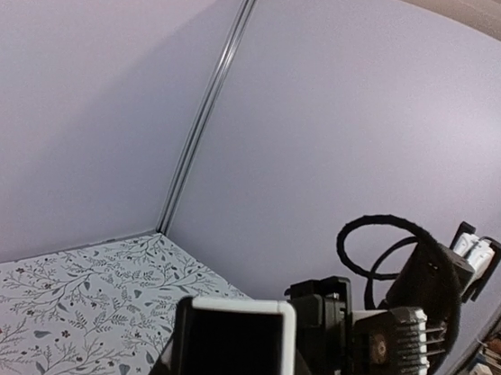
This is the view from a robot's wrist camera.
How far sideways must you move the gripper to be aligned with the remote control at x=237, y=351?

right by 0.2cm

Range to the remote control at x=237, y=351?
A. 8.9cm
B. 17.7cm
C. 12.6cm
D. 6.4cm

D.

